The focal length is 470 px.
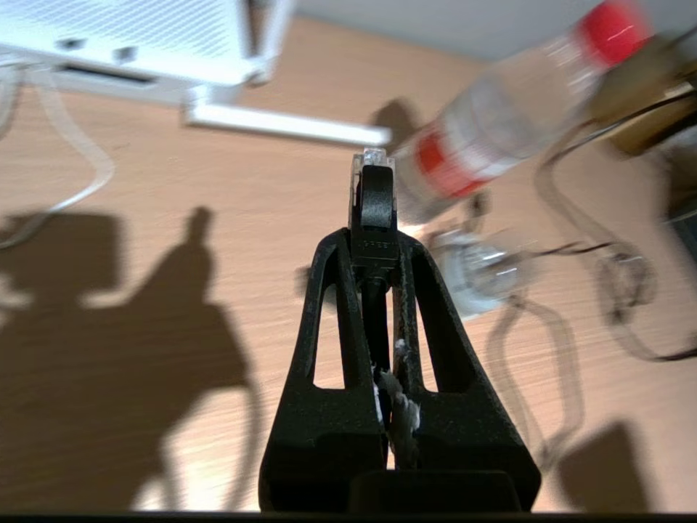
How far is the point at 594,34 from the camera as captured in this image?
0.269m

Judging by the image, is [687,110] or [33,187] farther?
[687,110]

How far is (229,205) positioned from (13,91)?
0.163 metres

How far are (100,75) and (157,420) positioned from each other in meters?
0.247

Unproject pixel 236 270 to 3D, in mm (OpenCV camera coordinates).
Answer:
(-82, 6, 337)

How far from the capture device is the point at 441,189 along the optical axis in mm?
381

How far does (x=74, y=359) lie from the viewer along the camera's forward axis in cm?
27.2

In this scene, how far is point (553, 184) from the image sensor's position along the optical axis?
21.39 inches

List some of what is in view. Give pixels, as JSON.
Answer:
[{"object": "ethernet cable", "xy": [73, 134]}]

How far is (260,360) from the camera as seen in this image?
32.0 centimetres

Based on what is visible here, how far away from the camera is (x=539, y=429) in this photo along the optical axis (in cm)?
40.1

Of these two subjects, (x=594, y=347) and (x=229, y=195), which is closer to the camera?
(x=229, y=195)

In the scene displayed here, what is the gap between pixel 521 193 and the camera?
20.13 inches

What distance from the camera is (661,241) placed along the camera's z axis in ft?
1.944

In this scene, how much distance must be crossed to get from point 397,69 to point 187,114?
247mm

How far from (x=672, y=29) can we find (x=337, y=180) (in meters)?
0.530

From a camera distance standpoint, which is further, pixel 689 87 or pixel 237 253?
pixel 689 87

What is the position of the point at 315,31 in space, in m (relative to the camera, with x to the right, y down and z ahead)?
(-0.035, -0.235, 0.480)
